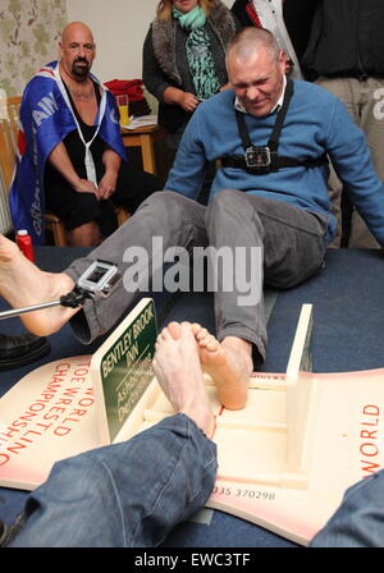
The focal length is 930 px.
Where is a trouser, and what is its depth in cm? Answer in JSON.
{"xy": [216, 228], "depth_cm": 265.4}
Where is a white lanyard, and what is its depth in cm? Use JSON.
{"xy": [80, 131], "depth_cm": 386.4}
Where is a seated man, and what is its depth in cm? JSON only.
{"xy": [74, 150], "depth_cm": 387.9}
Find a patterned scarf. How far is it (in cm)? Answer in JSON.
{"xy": [199, 53], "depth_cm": 376.2}
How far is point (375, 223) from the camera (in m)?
2.984
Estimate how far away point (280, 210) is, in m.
2.830
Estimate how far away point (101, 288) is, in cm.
254.9
